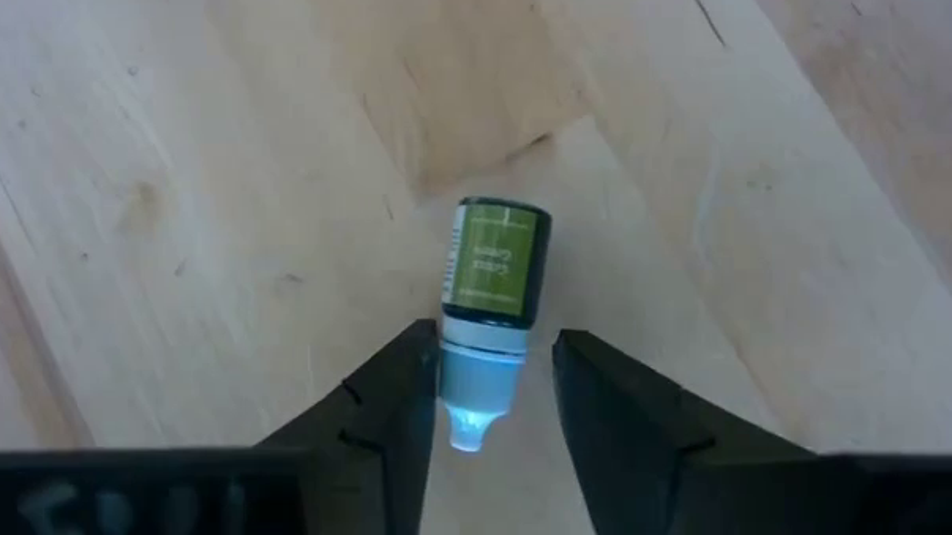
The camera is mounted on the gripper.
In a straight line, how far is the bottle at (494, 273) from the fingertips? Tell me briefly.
Straight-line range from the fingertips to the bottle: 0.8 inches.
